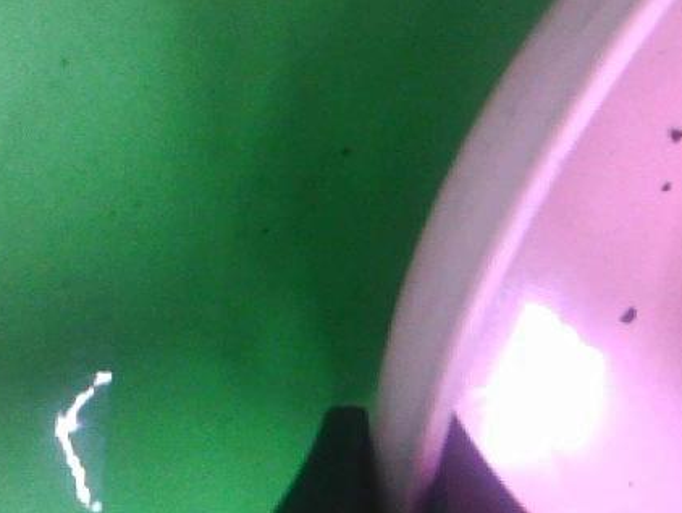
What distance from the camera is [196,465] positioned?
12.5cm

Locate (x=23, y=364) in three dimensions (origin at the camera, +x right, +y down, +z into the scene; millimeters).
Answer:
(-42, 14, 111)

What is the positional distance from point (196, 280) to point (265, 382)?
2.0 centimetres

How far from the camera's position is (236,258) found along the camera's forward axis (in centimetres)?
11.4

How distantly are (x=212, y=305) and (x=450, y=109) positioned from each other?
1.74 inches

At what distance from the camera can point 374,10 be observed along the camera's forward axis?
0.108 m

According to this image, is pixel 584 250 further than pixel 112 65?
Yes

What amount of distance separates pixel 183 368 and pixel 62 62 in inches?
1.78

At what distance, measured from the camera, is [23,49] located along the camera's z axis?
0.097m

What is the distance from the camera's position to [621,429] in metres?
0.141

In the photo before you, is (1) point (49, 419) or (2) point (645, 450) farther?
(2) point (645, 450)

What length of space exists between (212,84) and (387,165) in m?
0.027

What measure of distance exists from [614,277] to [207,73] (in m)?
0.071

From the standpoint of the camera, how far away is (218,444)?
0.409ft

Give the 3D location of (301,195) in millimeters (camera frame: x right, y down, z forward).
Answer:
(-6, -9, 114)

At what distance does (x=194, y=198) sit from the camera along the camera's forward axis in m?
0.109

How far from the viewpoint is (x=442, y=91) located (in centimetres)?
11.5

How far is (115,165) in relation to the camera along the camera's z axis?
0.105m

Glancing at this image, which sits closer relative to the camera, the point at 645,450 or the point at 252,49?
the point at 252,49

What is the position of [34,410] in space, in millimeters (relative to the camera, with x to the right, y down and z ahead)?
(-42, 21, 113)

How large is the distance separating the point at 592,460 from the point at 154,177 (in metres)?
0.089
